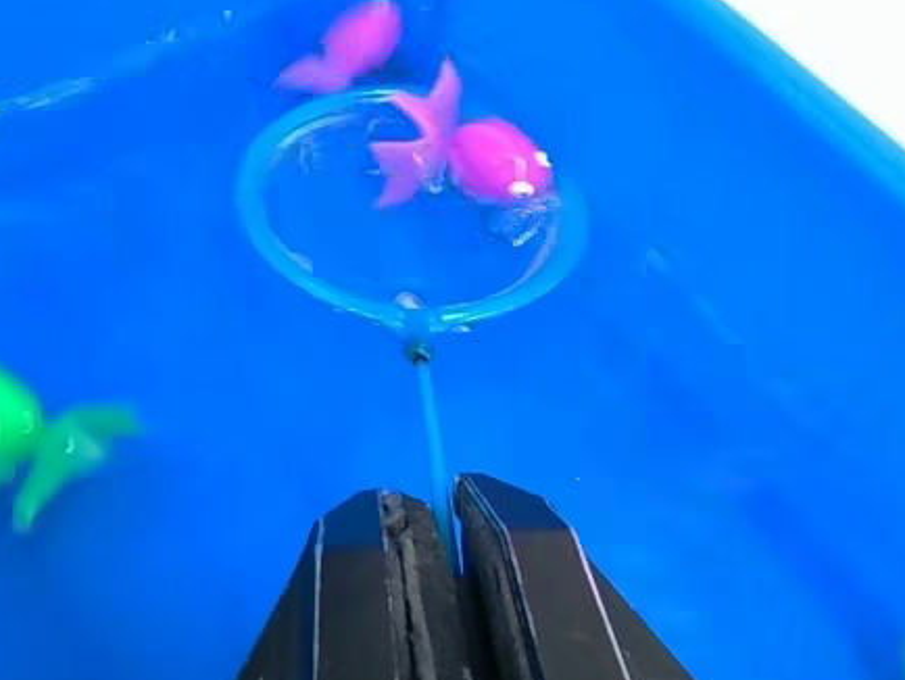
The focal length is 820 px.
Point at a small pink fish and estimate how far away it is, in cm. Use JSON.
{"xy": [363, 36], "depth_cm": 19.7}
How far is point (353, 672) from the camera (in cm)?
6.2
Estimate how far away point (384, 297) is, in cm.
15.5
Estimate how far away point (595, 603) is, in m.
0.067
